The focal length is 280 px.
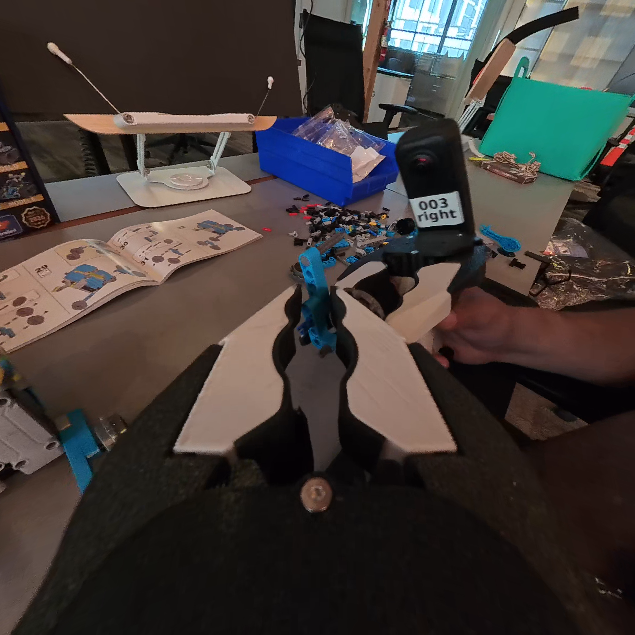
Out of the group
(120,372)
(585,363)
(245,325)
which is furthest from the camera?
(585,363)

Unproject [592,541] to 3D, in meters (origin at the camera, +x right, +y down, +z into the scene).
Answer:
(0.195, 0.159, 0.195)

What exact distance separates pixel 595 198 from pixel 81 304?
11.510ft

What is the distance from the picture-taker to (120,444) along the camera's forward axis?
0.065m

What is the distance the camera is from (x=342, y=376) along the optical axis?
29.2 centimetres

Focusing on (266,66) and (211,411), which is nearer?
(211,411)

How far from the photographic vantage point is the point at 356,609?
3.9 centimetres

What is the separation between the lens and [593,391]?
321mm

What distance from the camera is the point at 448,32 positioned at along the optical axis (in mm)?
4823

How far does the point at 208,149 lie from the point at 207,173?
2.337 metres

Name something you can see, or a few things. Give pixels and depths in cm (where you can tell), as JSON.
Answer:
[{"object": "open instruction booklet", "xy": [126, 256], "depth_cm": 38.1}, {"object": "blue holed beam", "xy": [312, 267], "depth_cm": 13.4}, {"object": "wheel", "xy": [365, 301]}, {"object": "blue bin", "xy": [322, 164], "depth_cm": 56.7}, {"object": "white stand", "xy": [183, 178], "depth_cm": 57.4}, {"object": "grey table", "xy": [204, 342]}]

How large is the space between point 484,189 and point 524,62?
0.722 metres

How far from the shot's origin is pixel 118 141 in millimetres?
2406

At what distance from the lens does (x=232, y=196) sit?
570mm

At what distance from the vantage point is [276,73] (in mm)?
501

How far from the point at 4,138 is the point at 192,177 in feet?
0.939

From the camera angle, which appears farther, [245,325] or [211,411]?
[245,325]

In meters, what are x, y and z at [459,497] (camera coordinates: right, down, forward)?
(0.028, 0.036, 0.055)
